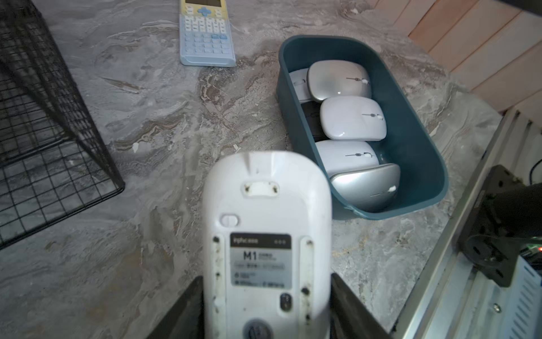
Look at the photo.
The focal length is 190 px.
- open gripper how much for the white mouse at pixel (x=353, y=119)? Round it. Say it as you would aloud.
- Six centimetres.
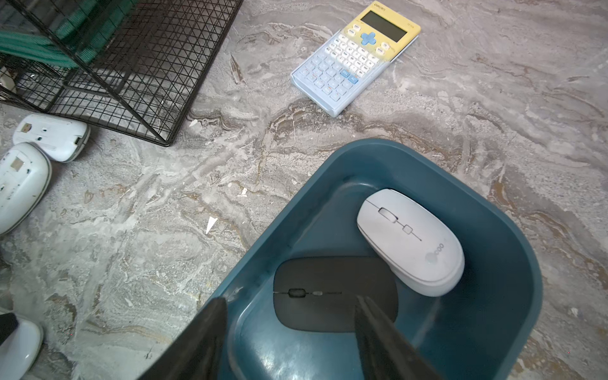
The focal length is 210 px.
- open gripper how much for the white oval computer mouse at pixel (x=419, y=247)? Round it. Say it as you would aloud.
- Six centimetres.
